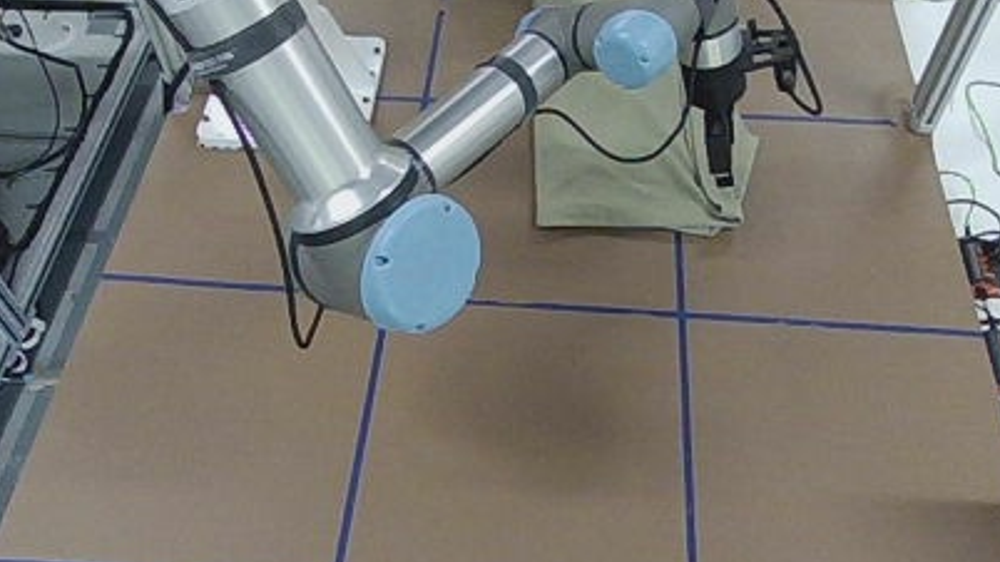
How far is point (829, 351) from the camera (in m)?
1.208
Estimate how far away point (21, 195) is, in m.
2.342
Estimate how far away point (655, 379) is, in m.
1.182
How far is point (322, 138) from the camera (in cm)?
70.0
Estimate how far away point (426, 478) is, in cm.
109.9
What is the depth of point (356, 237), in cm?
72.4
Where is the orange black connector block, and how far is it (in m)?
(983, 254), 1.381 m
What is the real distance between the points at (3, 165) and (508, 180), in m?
1.699
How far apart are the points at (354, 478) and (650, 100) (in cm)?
76.3
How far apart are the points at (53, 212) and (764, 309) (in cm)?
184.2
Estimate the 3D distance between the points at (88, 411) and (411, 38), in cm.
81.5
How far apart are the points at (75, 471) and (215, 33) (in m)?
0.670
